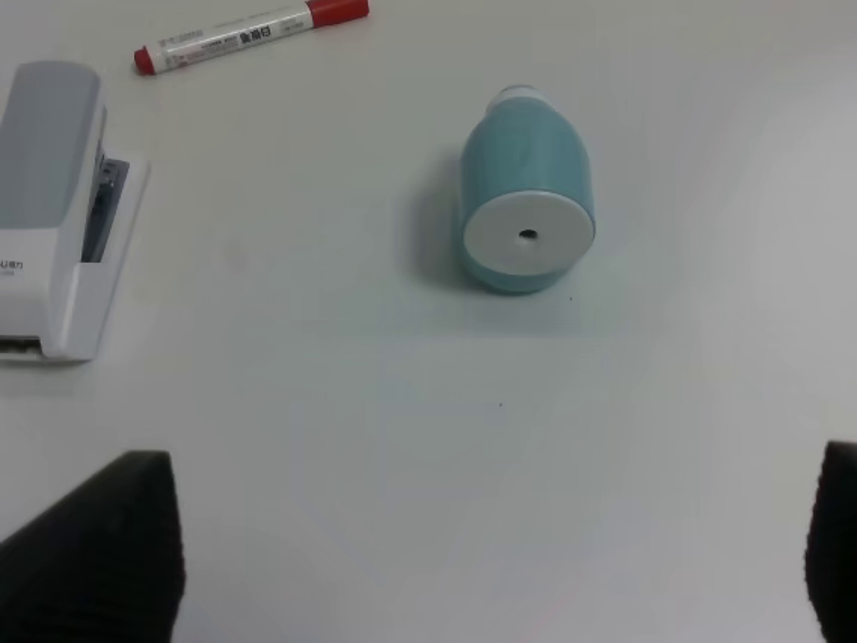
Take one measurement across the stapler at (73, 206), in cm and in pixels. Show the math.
Real size ≈ 13.8 cm
Opposite edges: (73, 64), (73, 359)
Size in pixels = 359 - 64 = 295 px
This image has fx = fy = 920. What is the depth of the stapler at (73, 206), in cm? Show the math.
Distance from the camera = focal length × real size / size in pixels = 920 × 13.8 / 295 = 43.0 cm
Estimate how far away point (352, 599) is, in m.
0.373
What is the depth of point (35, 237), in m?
0.395
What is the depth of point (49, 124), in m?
0.417
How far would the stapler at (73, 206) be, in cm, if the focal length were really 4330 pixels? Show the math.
Distance from the camera = focal length × real size / size in pixels = 4330 × 13.8 / 295 = 202.6 cm
